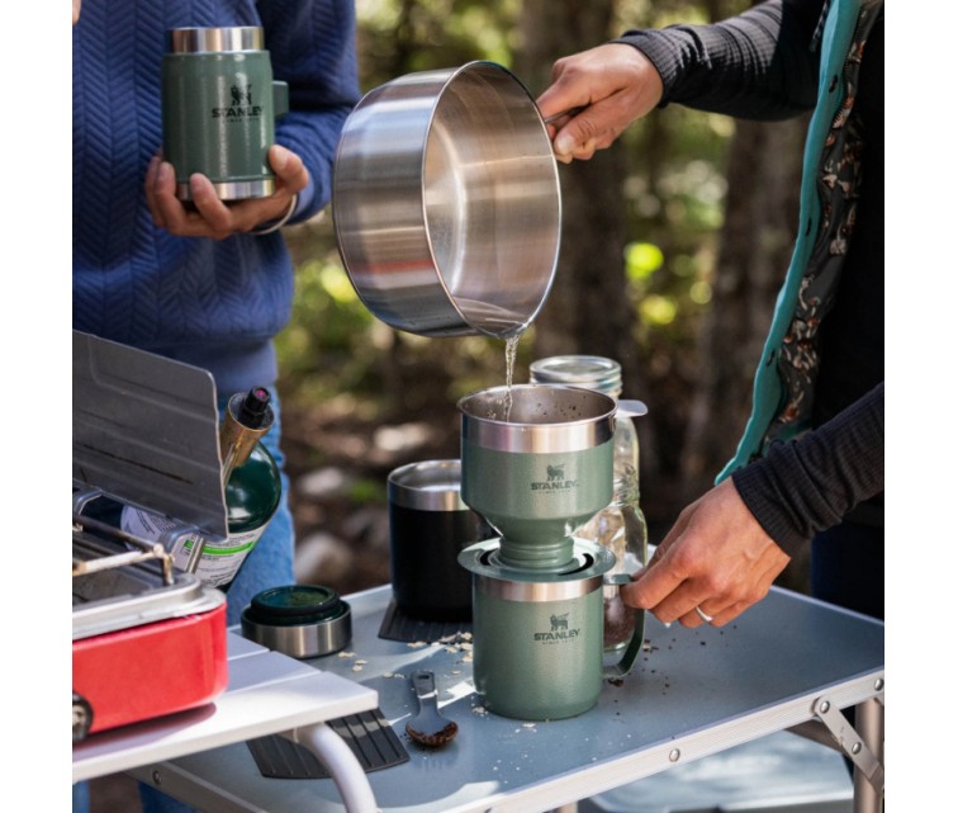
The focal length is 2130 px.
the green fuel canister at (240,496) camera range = 1.51 m
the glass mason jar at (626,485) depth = 1.65 m
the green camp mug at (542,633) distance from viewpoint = 1.46 m
